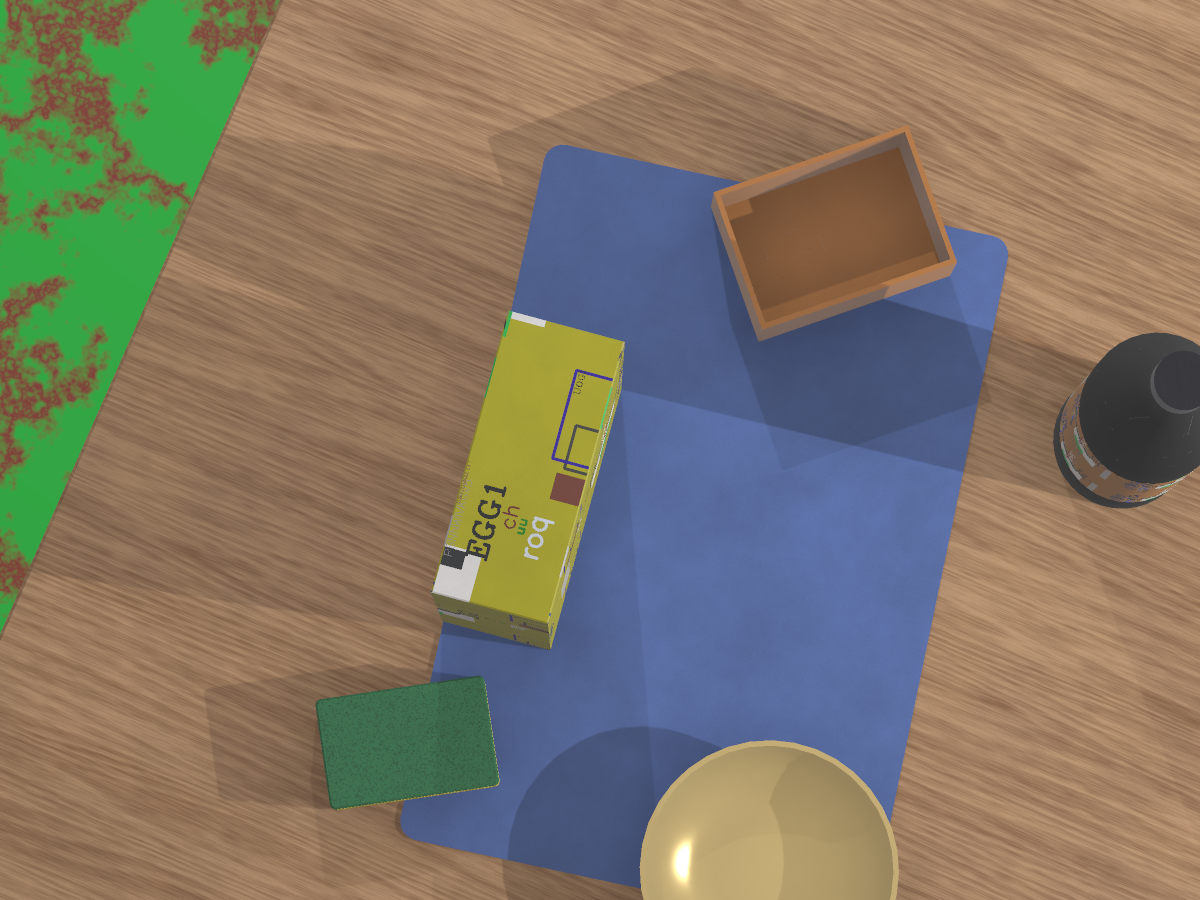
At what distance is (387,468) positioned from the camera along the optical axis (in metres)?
2.893

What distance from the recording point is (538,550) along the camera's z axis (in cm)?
266.1

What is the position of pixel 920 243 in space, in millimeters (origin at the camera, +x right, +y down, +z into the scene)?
(179, -115, 2902)

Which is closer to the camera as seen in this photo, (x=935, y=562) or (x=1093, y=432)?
(x=1093, y=432)

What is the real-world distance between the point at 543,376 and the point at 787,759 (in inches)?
12.10

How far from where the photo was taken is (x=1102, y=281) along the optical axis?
2905mm

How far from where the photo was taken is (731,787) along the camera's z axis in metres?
2.864

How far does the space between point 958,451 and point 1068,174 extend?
0.168 metres

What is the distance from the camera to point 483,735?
285.2 centimetres

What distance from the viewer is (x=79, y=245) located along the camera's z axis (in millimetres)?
3590

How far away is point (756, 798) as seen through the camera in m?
2.869

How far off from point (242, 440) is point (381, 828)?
0.751ft

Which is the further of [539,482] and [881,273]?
[881,273]

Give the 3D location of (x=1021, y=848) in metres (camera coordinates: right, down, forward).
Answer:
(0.233, 0.220, 2.874)

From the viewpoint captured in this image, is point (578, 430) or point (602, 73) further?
point (602, 73)

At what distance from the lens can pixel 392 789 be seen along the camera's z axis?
9.345 feet

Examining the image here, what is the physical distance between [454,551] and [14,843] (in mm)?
366
